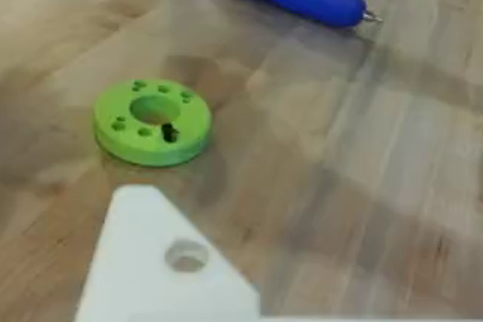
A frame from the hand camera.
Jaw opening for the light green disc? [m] 0.087 metres
